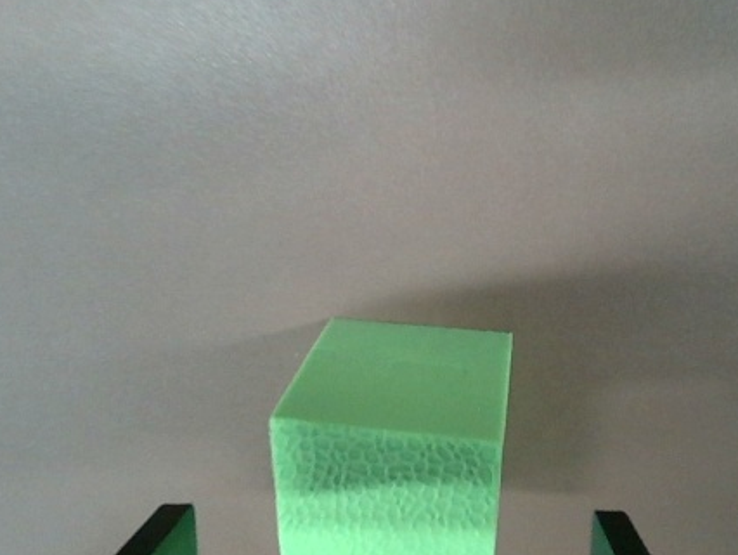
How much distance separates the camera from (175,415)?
9.86 inches

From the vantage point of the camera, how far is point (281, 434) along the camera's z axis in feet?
0.560

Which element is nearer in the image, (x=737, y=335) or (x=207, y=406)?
(x=737, y=335)

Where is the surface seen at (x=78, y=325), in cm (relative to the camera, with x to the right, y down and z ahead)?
(-10.0, 1.7, 24.4)

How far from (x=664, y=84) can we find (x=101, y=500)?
25.2 cm

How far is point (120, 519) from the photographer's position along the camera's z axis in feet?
0.902

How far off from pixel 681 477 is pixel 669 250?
83 millimetres

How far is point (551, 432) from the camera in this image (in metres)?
0.222

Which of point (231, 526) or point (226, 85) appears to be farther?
point (231, 526)

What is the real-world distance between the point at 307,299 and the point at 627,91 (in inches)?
4.58

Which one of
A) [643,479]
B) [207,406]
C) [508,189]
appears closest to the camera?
[508,189]

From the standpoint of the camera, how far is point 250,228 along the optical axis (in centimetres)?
21.7

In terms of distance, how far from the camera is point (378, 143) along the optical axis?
0.198 metres

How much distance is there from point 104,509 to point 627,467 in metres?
0.202

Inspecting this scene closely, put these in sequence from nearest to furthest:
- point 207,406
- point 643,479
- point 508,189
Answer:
point 508,189 → point 643,479 → point 207,406

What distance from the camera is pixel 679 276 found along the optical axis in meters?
0.194

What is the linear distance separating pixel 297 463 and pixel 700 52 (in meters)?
0.151

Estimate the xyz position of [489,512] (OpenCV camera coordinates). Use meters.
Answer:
(0.030, 0.059, 0.166)

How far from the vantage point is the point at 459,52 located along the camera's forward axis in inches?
7.26

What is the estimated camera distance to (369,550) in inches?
7.01

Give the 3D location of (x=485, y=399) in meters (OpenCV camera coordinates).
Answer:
(0.031, 0.033, 0.177)

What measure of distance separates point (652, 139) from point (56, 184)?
0.184 metres
